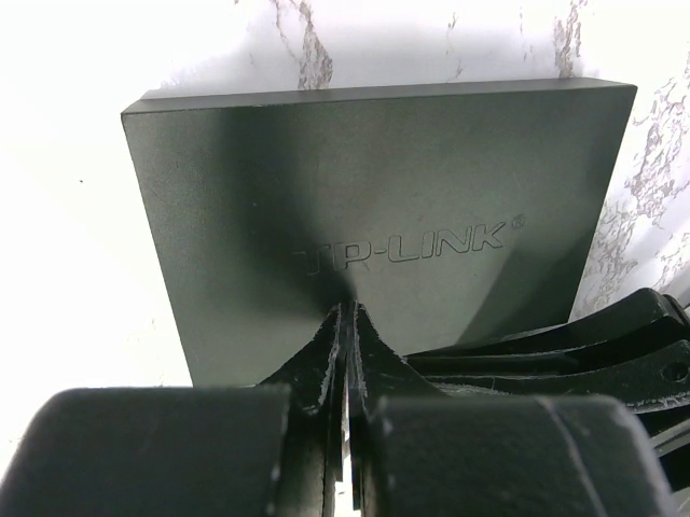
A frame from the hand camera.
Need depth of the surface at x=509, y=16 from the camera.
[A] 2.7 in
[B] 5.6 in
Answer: [B]
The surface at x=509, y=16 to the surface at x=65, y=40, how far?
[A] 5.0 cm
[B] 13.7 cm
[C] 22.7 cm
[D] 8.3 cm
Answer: [B]
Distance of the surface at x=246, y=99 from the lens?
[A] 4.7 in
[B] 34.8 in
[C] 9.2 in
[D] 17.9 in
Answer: [A]
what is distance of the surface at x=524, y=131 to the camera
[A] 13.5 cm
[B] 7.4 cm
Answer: [A]
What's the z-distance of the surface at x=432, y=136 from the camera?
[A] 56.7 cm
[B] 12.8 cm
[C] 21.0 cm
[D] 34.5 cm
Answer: [B]
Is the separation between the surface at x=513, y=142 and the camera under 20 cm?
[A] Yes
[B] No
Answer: [A]
